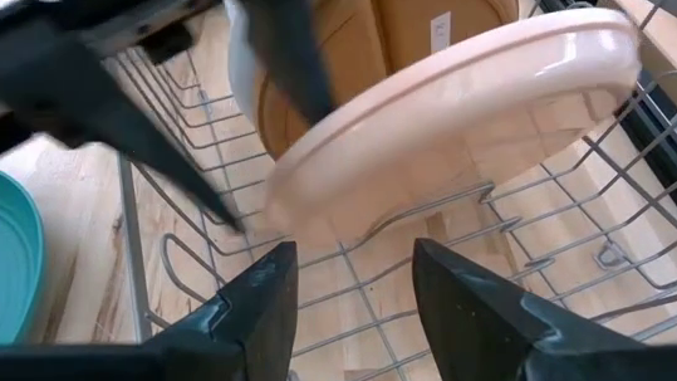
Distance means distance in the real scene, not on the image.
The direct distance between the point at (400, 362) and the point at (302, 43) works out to 0.206 m.
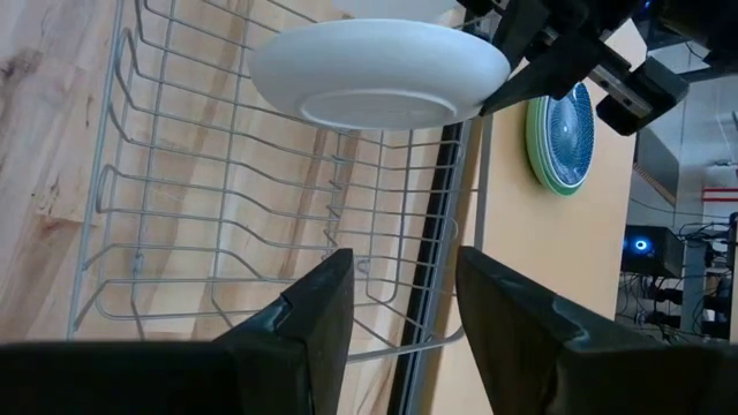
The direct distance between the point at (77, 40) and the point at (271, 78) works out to 0.179 m.
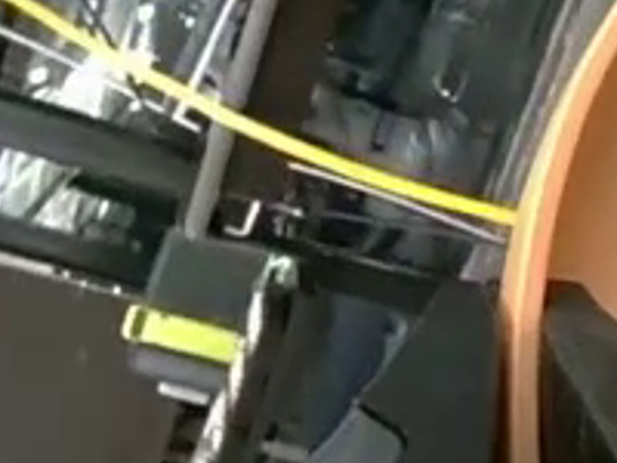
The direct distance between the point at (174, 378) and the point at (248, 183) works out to 1.441 m.
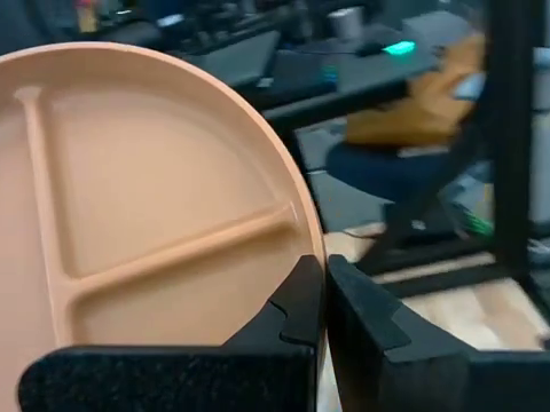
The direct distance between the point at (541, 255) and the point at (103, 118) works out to 0.501 m.
